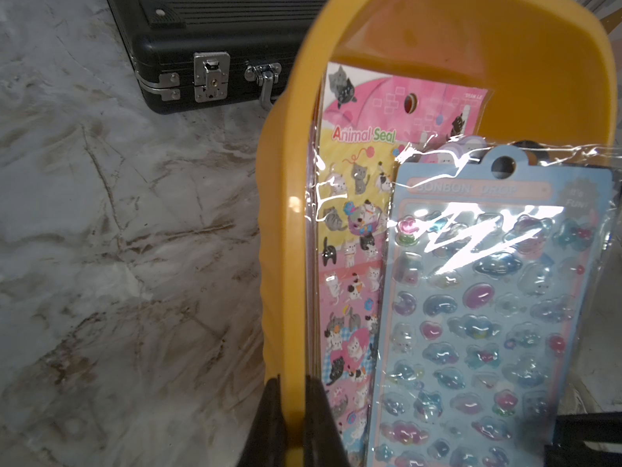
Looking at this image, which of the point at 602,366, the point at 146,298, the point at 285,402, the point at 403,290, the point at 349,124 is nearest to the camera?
the point at 285,402

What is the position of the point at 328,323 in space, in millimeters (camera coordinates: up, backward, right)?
(-37, -116, 7)

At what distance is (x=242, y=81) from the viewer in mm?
227

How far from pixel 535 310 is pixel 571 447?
2.72 inches

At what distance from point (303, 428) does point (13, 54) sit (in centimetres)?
32.1

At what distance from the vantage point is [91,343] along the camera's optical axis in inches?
5.98

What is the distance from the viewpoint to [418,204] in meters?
0.120

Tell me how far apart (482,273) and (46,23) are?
366 mm

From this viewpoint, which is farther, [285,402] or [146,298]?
[146,298]

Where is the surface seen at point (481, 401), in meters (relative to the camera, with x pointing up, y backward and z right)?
(-0.077, -0.132, 0.083)

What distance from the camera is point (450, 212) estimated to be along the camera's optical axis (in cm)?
12.0

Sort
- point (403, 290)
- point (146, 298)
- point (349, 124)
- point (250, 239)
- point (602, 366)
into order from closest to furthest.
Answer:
point (349, 124) < point (403, 290) < point (146, 298) < point (250, 239) < point (602, 366)

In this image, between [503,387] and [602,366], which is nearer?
[503,387]

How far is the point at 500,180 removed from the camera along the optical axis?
11.6cm

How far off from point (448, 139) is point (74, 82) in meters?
0.277

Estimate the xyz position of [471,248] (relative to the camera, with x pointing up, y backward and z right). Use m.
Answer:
(-0.006, -0.121, 0.071)

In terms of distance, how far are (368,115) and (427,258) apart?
2.51 inches

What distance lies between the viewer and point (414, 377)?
13.2 cm

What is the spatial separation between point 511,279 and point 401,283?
4.8 cm

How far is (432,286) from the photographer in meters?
0.125

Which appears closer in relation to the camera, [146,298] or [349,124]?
[349,124]

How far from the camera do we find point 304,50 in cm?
7.5

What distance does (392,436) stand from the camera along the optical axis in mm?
135
